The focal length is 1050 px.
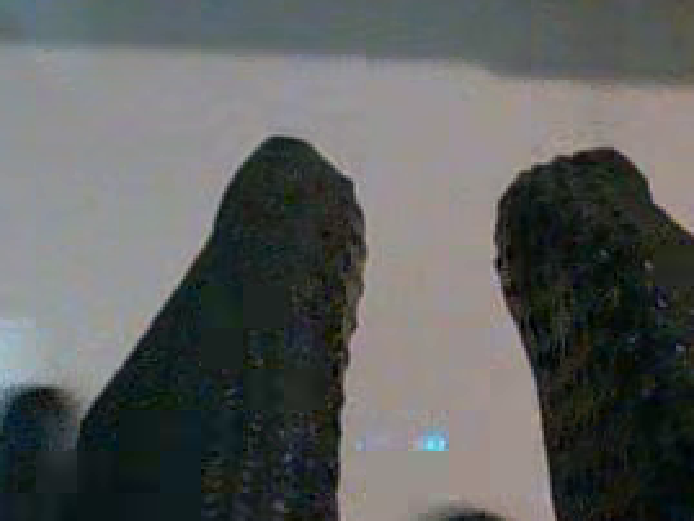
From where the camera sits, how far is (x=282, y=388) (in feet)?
0.22

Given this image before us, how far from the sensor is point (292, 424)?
66mm

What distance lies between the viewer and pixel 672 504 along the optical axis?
0.219 feet

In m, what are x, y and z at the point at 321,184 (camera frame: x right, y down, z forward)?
(-0.002, -0.007, 0.092)

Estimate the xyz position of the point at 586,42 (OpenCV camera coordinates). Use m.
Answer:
(0.151, -0.138, 0.638)

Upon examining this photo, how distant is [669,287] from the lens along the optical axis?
0.243ft

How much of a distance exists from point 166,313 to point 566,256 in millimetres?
34

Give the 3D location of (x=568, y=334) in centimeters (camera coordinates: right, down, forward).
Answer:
(1.8, 0.6, 8.7)

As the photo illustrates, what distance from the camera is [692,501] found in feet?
0.21

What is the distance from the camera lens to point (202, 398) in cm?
6.6

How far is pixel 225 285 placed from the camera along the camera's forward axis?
7.6cm

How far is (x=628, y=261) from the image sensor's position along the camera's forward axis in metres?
0.08

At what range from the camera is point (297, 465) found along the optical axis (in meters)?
0.06
